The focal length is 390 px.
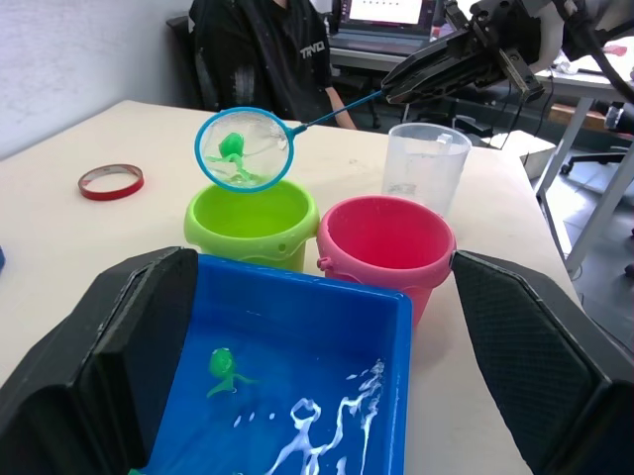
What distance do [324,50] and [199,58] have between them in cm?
35.2

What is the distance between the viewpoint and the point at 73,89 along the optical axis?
69.8 cm

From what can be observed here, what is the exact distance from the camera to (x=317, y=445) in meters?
0.229

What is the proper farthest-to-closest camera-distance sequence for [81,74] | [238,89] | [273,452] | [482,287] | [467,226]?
[238,89] > [81,74] > [467,226] > [273,452] > [482,287]

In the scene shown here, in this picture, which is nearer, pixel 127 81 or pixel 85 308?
pixel 85 308

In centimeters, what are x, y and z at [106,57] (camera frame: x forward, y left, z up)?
(76.3, 41.3, 35.7)

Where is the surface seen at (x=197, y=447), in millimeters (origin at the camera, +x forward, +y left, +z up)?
(228, 69, -124)

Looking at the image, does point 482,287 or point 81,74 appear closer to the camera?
point 482,287

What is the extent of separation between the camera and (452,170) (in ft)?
1.176

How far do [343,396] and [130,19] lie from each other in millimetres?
883

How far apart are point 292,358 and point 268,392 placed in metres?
0.031

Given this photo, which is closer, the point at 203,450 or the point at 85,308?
the point at 85,308

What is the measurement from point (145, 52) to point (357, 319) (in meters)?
0.850

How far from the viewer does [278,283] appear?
10.38 inches

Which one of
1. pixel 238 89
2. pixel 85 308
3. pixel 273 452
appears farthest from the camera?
pixel 238 89

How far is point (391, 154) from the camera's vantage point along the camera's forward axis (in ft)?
1.208

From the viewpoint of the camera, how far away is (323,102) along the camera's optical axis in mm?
1098

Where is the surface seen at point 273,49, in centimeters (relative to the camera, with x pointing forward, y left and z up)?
(93.2, 9.9, 45.3)

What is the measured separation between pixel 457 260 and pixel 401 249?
24.2 cm

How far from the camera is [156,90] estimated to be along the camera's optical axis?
0.896m

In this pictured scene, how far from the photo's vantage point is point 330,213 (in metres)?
0.306

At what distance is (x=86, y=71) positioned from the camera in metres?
0.721
